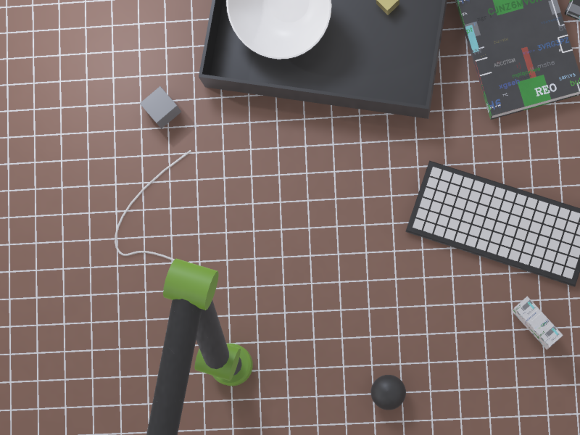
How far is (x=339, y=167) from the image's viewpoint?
100.21 inches

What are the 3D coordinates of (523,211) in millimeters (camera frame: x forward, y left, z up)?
(2489, -399, 11)

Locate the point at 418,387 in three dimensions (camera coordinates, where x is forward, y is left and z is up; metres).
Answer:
(2.473, -0.218, -0.288)

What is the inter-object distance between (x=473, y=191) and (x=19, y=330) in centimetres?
82.8

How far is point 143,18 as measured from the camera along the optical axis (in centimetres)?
262.2

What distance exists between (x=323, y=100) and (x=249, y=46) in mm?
160

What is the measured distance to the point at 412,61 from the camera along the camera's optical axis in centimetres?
255.9

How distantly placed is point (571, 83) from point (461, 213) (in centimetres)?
29.2

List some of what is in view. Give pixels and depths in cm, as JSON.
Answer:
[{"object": "ball", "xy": [388, 392], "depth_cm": 241.8}]

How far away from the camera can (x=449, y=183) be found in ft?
8.230

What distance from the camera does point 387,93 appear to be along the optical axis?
255.5 centimetres

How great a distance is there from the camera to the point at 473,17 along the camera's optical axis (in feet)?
8.311

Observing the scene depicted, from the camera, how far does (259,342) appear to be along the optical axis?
251.1cm

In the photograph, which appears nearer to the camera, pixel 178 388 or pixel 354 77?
pixel 178 388

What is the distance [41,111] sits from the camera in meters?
2.614

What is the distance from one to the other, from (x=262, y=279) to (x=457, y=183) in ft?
1.229

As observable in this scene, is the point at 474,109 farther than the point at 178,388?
Yes
